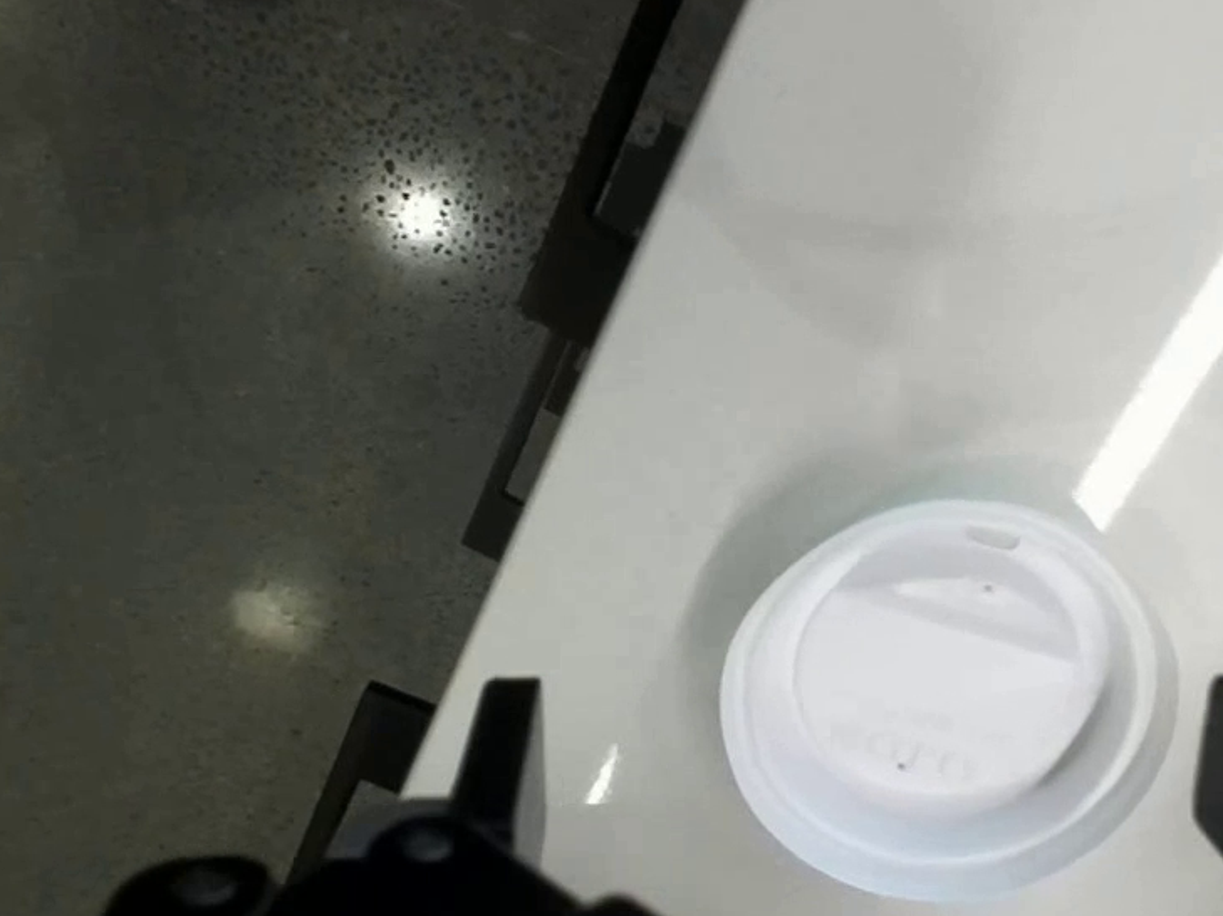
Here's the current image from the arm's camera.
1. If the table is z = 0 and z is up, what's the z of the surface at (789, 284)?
Measured up from the table, the surface at (789, 284) is at 0.000 metres.
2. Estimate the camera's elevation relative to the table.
The lens's height over the table is 0.244 metres.
